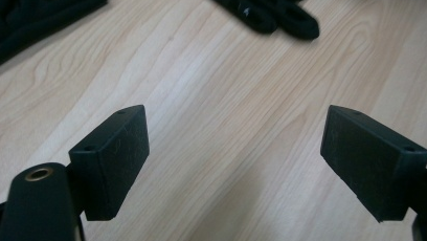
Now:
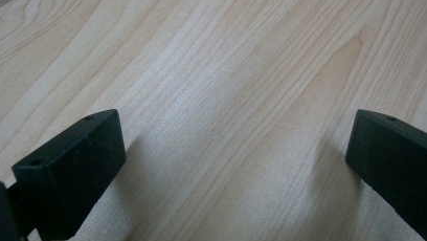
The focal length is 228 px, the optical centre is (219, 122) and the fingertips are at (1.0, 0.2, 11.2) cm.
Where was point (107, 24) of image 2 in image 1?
[105, 90]
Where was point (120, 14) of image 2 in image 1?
[117, 81]
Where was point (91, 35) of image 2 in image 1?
[92, 99]
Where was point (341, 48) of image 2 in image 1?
[289, 125]
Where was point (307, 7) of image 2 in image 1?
[267, 86]
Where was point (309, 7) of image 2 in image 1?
[269, 86]
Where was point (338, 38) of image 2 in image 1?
[288, 115]
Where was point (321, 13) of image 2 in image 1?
[278, 92]
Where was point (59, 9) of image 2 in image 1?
[64, 73]
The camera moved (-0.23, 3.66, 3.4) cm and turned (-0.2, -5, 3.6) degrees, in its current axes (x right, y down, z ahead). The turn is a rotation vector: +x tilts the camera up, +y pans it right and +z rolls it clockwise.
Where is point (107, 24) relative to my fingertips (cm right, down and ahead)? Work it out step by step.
In image 1: (105, 90)
Lens distortion: small
With the camera's turn undone = (105, 90) rotated by (0.2, 5, -3.6) degrees = (127, 97)
Disparity in y = 97 - 24 = 73 px
Pixels from centre = 97 - 122 = -25 px
Depth = (focal length · move down - pixels from centre · move ahead) / disparity = (228 · 3.66 - (-25) · 3.4) / 73 = (834.48 - (-85)) / 73 = 919.48 / 73 = 12.6 cm
Right of the camera = (x - centre x) · depth / focal length = (107 - 219) · 12.6 / 228 = -6.2 cm
Down from the camera = (y - centre y) · depth / focal length = (24 - 122) · 12.6 / 228 = -5.4 cm
Offset = (right, down, depth) - fingertips = (-6.2, -5.4, 12.6) - (1.0, 0.2, 11.2) = (-7.2, -5.6, 1.4) cm
Is that point where the fingertips would close? no
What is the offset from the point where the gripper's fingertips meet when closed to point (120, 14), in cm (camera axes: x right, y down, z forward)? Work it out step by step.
In image 1: (117, 81)
Lens distortion: small
With the camera's turn undone = (117, 81) rotated by (0.2, 5, -3.6) degrees = (138, 87)
Disparity in y = 87 - 14 = 73 px
Pixels from centre = 87 - 122 = -35 px
Depth = (focal length · move down - pixels from centre · move ahead) / disparity = (228 · 3.66 - (-35) · 3.4) / 73 = (834.48 - (-119)) / 73 = 953.48 / 73 = 13.1 cm
Right of the camera = (x - centre x) · depth / focal length = (120 - 219) · 13.1 / 228 = -5.7 cm
Down from the camera = (y - centre y) · depth / focal length = (14 - 122) · 13.1 / 228 = -6.2 cm
Offset = (right, down, depth) - fingertips = (-5.7, -6.2, 13.1) - (1.0, 0.2, 11.2) = (-6.7, -6.4, 1.9) cm
Is that point where the fingertips would close? no
